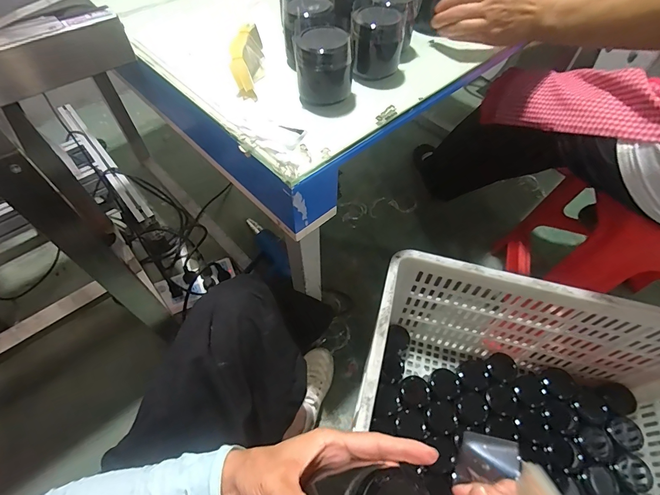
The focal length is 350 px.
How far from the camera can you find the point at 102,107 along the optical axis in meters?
1.311

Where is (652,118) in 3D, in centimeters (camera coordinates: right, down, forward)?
(43.1, -17.2, 46.5)

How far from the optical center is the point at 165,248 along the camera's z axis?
0.992m

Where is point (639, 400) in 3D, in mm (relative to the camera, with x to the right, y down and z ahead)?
(648, 320, 729)

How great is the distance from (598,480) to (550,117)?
697mm

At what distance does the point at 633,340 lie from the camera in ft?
2.051

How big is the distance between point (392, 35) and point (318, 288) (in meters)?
0.409

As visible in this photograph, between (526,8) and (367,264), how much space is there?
2.253ft

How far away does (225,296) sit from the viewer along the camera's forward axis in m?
0.467

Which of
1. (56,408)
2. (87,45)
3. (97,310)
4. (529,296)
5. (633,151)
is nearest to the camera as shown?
(87,45)

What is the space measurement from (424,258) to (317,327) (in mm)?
239

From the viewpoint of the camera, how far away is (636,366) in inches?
26.99

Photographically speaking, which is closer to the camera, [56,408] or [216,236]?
[56,408]

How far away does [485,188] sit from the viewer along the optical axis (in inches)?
48.27

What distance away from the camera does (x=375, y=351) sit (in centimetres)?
52.1

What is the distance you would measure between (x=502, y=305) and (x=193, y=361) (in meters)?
0.554

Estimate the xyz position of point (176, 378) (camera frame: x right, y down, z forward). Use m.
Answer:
(-0.185, 0.157, 0.420)

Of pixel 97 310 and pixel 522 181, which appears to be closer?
pixel 97 310

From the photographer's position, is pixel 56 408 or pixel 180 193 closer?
pixel 56 408

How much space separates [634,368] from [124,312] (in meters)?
1.164

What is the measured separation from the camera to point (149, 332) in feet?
2.855

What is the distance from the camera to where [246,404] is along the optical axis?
448mm

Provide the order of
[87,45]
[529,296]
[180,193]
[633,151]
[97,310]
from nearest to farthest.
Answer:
[87,45], [633,151], [529,296], [97,310], [180,193]
